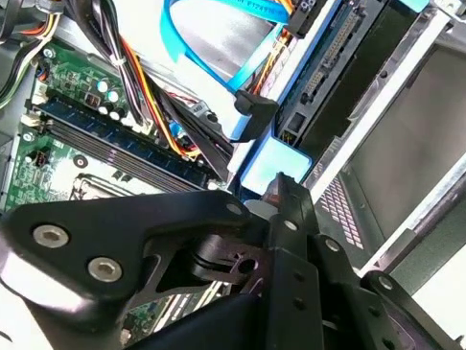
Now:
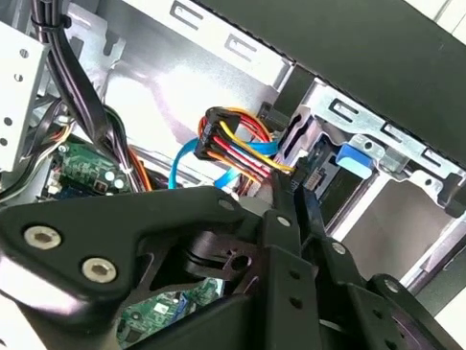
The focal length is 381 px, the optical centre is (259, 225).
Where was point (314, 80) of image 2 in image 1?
out of view
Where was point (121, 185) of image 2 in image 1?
[116, 98]
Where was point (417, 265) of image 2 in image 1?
out of view
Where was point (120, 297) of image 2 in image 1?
on the gripper
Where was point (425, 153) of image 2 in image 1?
out of view
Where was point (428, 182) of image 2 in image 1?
out of view
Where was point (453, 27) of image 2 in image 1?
out of view
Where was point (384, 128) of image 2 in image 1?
out of view
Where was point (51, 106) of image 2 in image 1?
out of view
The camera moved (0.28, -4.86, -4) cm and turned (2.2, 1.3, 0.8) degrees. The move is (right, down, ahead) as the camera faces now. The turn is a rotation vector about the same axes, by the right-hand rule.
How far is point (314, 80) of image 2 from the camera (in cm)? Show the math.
Match in image 1: out of view, so can't triangulate
Depth ≈ 14.7 cm
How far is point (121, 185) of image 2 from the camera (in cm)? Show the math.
Match in image 1: (116, 98)
Lens distortion: small
Without the rotation = (116, 98) rotated by (-2.2, -1.3, -0.8) degrees = (106, 115)
Shift in y = 115 − 185 = -70 px
Pixels from centre = 115 − 225 = -110 px
Depth = (focal length × move down − pixels from centre × move ahead) ÷ shift = (381 × (-4.86) − (-110) × (-4)) ÷ (-70) = (-1851.66 − 440) ÷ (-70) = -2291.66 ÷ (-70) = 32.7 cm
